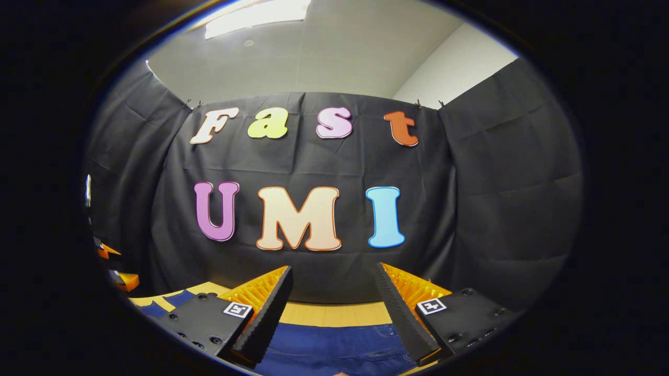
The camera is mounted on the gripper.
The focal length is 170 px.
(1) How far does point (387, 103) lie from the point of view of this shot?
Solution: approximately 88.5 centimeters
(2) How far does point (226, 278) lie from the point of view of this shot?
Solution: approximately 58.8 centimeters
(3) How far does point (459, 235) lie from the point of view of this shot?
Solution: approximately 74.1 centimeters
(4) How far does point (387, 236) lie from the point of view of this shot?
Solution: approximately 68.5 centimeters
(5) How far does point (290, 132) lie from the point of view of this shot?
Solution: approximately 73.7 centimeters
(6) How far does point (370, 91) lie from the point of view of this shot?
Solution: approximately 207.9 centimeters
